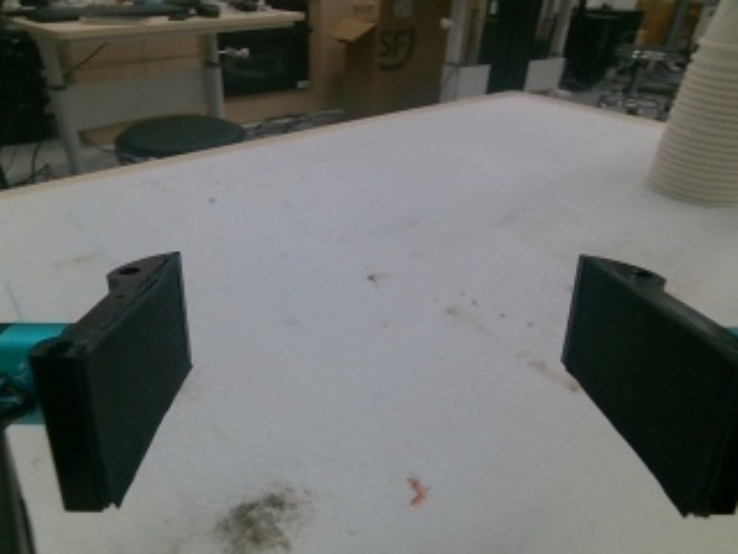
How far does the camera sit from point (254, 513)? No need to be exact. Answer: around 16 centimetres
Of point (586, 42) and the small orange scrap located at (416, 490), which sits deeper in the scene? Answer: point (586, 42)
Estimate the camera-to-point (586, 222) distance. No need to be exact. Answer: around 37 centimetres
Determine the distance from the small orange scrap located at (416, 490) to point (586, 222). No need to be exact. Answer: around 27 centimetres
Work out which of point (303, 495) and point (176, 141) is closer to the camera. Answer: point (303, 495)
